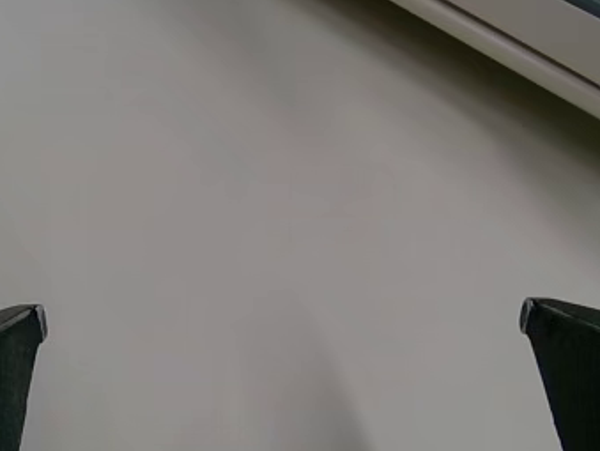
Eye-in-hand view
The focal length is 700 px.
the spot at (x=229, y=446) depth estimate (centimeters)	14
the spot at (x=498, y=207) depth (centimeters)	21
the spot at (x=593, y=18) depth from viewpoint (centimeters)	22
